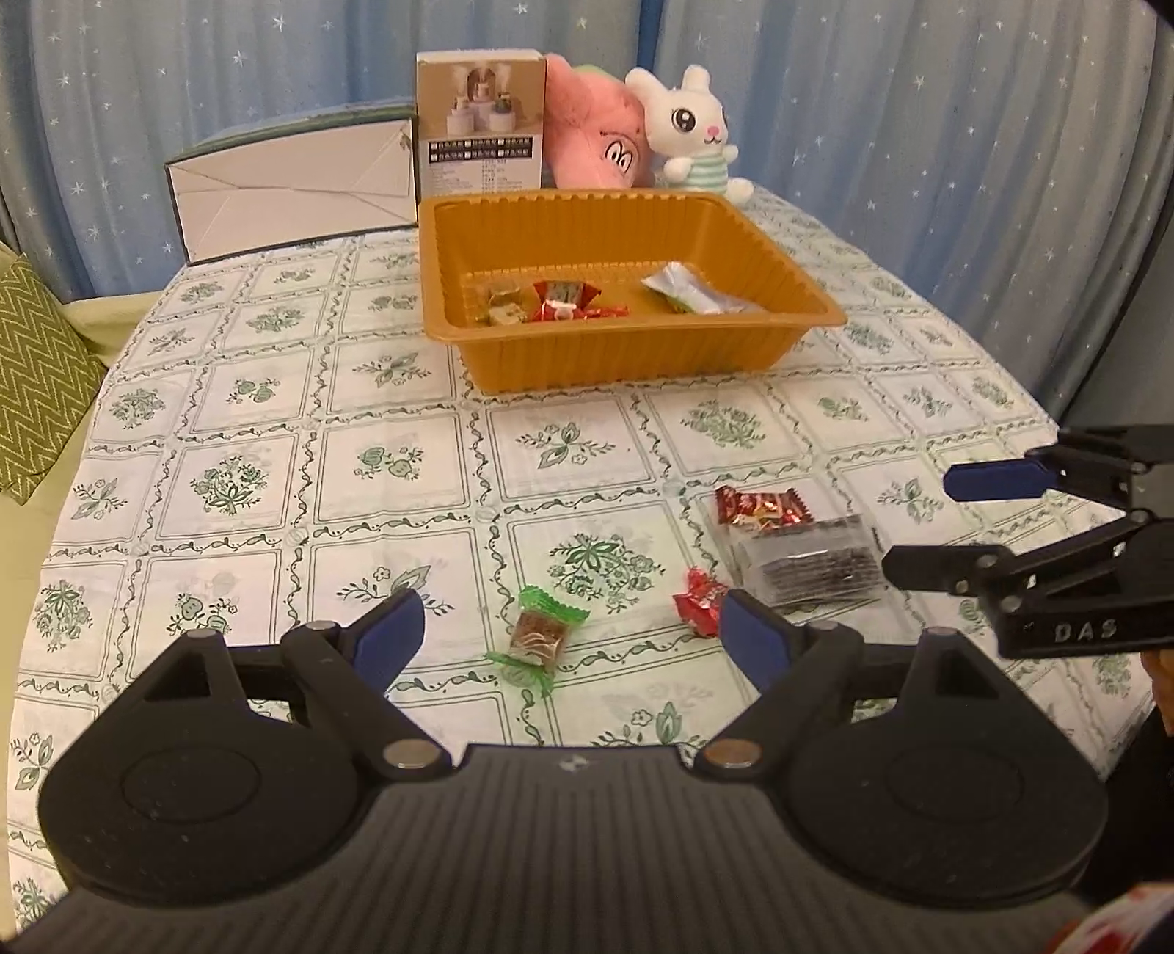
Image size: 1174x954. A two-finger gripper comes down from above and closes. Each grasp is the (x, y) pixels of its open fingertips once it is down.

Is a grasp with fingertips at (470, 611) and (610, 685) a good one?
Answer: Yes

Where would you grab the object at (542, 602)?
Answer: [[485, 611], [591, 665]]

